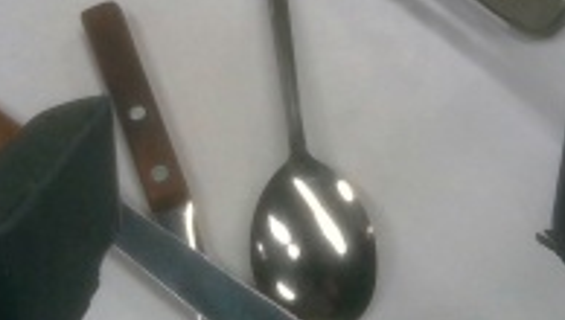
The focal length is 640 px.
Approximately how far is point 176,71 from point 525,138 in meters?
0.129

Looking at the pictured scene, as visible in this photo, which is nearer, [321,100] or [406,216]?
[406,216]

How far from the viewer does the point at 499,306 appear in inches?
7.37

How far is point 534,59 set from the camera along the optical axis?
234 millimetres

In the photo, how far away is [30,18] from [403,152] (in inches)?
6.49

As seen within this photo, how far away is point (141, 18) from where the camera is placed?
0.848ft

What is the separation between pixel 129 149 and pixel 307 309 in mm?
84

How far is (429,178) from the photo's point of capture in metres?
0.211

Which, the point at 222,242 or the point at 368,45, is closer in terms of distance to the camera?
the point at 222,242

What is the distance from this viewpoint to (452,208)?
204 mm

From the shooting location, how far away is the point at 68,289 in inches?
3.22

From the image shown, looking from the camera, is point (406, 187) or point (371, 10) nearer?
point (406, 187)

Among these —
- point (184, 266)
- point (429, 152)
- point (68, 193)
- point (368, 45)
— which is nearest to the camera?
point (68, 193)

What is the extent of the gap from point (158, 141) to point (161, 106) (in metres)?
0.025

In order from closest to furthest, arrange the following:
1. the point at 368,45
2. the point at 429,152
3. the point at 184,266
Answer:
the point at 184,266 < the point at 429,152 < the point at 368,45

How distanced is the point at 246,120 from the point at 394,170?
2.18 inches

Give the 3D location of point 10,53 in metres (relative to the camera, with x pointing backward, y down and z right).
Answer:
(-0.252, -0.043, -0.110)

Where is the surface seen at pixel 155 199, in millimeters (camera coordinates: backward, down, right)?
(-202, 12, -40)

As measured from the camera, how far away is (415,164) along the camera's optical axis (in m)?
0.214

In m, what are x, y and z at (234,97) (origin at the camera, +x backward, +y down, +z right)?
(-0.233, -0.023, -0.018)

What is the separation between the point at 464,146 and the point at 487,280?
0.047 meters

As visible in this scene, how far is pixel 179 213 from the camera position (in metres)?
0.203

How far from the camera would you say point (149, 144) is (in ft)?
0.699
